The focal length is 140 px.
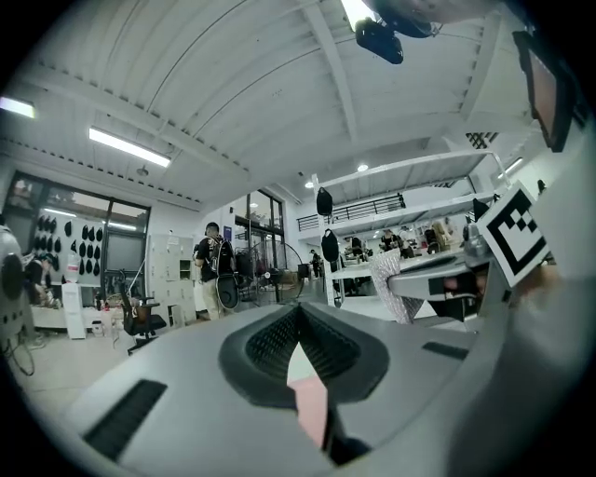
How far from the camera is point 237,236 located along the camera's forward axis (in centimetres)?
431.5

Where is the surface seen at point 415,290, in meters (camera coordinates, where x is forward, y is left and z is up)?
(0.121, -0.130, -0.060)

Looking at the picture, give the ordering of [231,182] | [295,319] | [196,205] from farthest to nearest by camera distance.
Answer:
[196,205] > [231,182] > [295,319]

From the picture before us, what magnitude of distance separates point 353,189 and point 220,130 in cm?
185.3

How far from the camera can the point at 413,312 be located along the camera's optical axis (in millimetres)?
134

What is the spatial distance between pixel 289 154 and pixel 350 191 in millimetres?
1263

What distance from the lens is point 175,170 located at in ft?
6.134

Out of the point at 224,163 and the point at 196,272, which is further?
the point at 196,272

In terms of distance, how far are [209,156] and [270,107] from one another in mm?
1102

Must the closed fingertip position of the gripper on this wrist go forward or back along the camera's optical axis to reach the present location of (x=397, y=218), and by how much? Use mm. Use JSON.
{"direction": "forward", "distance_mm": 983}

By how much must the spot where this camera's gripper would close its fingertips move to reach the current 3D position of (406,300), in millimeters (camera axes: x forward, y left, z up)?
(30, -129, -28)

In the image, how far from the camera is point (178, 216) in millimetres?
2561

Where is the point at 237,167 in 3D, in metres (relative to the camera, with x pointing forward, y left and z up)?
(2.167, 1.033, 1.174)

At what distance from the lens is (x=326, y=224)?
122.0cm

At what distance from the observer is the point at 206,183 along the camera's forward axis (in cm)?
246.4

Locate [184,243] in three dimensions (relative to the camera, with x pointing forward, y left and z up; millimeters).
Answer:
(2460, 2334, -173)

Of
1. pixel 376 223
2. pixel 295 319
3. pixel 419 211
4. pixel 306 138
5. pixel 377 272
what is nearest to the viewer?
pixel 295 319

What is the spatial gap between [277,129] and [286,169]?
0.662m

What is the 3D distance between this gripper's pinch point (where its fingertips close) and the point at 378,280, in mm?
117

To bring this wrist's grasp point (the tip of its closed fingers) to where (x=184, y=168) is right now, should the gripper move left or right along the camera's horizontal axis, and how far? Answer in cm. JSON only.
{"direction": "left", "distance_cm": 195.2}

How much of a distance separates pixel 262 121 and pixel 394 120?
1.813 metres

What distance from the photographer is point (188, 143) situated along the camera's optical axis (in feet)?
4.481

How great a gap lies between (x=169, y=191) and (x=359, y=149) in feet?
12.402

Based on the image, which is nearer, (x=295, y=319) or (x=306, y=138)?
(x=295, y=319)

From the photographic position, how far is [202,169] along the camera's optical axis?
6.717 ft

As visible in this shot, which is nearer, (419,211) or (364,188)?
(419,211)

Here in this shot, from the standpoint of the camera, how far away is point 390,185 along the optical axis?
1.382m
